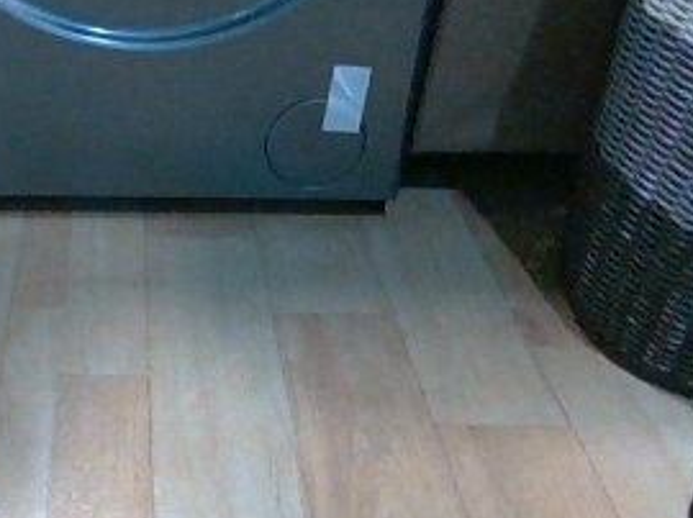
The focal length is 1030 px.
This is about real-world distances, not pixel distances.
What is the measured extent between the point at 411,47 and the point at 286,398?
15.61 inches

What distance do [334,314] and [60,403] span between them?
1.014 ft

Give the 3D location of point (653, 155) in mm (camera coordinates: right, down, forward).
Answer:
(267, -91, 966)

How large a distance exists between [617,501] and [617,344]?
0.634ft

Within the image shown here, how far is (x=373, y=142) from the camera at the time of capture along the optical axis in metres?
1.157

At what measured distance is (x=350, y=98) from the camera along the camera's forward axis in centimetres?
111.4

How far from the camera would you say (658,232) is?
0.980 meters

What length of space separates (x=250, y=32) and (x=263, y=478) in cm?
45.3

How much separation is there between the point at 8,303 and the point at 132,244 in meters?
0.168

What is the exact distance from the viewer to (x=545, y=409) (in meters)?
0.996

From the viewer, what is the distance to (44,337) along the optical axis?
95.8 centimetres

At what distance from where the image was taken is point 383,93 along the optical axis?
1.119 meters

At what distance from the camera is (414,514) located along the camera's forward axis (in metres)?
0.853

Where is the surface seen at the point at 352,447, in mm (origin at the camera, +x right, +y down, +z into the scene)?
(4, 165, 907)

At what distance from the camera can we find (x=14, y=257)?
1.055 meters

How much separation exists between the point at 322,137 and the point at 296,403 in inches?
12.95

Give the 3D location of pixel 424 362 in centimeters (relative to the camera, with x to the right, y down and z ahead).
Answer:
(7.3, 10.2, 102.6)

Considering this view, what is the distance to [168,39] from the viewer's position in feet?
3.371
